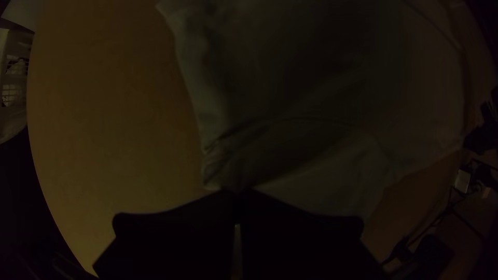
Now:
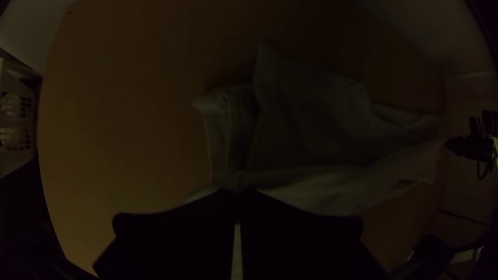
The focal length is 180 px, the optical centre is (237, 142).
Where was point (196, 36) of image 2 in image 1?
out of view
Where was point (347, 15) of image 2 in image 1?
out of view
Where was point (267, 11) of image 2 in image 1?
out of view
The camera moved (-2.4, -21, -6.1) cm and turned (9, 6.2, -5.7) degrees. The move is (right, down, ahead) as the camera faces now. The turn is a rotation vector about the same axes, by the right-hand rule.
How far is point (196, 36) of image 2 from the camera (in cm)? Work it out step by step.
Same point in image 1: out of view, so can't triangulate
Depth ≈ 19.2 cm
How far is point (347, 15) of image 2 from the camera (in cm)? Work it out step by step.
Same point in image 1: out of view, so can't triangulate
Depth ≈ 22.3 cm
